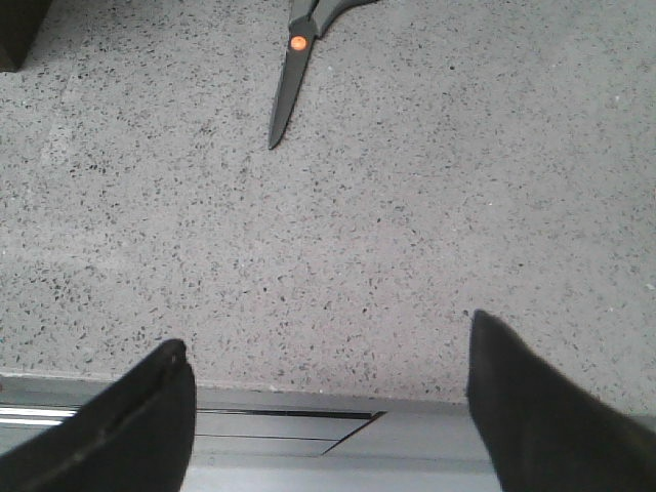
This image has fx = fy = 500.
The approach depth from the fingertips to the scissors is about 10.5in.
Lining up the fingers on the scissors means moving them 0.6in left and 3.4in up.
